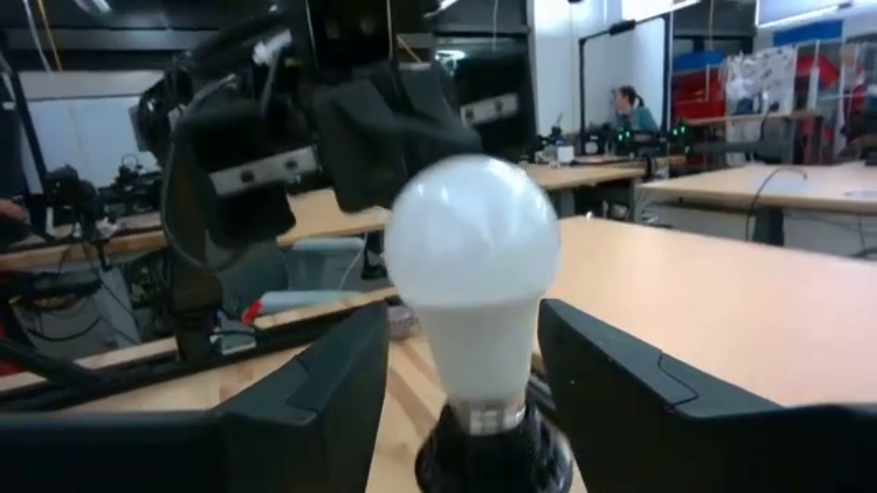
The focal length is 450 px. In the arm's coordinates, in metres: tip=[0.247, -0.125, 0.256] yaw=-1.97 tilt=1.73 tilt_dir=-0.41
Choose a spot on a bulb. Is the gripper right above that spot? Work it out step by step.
Bulb: pixel (472, 247)
Spot straight below the gripper: below the image
Offset right in the image ≈ 0.001 m
Offset up in the image ≈ 0.017 m
Image right, in the arm's axes = (cos(yaw), sin(yaw)) = (cos(-1.97), sin(-1.97)) = (-0.389, -0.921)
Image up, in the arm's axes = (-sin(yaw), cos(yaw)) = (0.921, -0.389)
Move = offset right · image right + offset up · image up = 0.001 · (-0.389, -0.921) + 0.017 · (0.921, -0.389) = (0.015, -0.008) m
Target = tip + move = (0.247, -0.125) + (0.015, -0.008) = (0.262, -0.133) m
Length of the move = √(0.015² + (-0.008)²) = 0.017 m
Lined up (within 0.02 m)? 0.017 < 0.02, so yes
